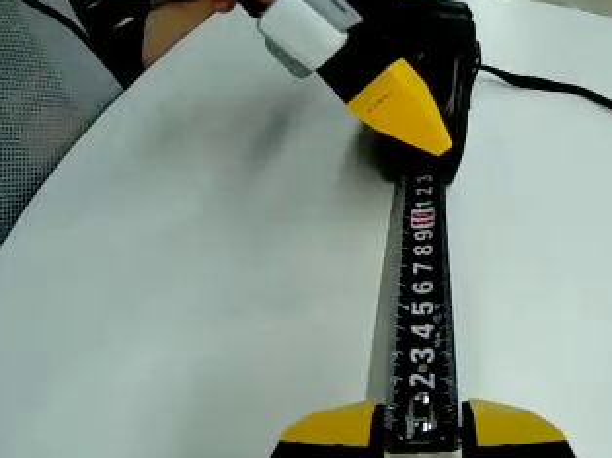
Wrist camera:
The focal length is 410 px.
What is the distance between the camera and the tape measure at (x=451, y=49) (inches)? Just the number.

6.9

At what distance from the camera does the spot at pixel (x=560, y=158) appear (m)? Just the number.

0.209

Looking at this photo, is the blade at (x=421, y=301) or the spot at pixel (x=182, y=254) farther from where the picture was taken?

spot at pixel (x=182, y=254)

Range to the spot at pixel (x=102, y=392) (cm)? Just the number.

16.1

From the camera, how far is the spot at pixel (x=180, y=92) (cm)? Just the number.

32.1

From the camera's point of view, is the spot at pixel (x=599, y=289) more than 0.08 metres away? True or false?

true

